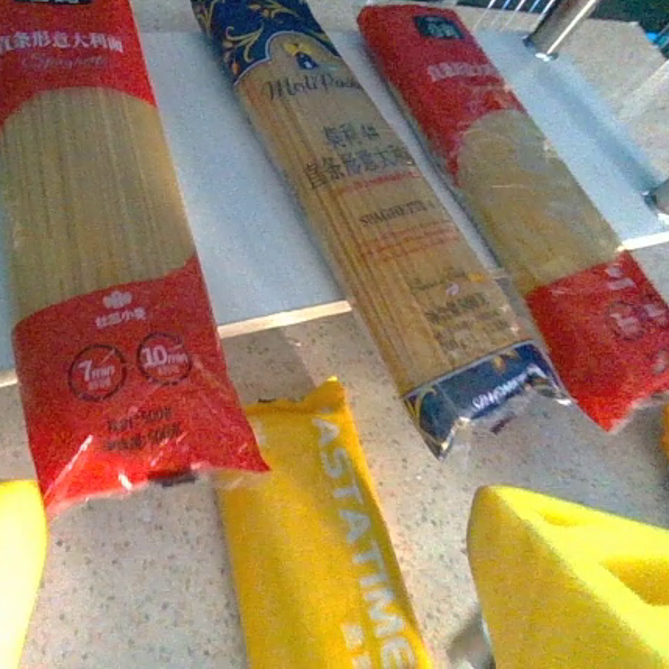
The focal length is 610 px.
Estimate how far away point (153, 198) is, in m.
0.269
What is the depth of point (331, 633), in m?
0.255
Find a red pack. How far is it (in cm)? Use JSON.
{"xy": [622, 350], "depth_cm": 29.8}
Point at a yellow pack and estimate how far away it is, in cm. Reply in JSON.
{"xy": [320, 590], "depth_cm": 26.3}
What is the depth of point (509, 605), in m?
0.079
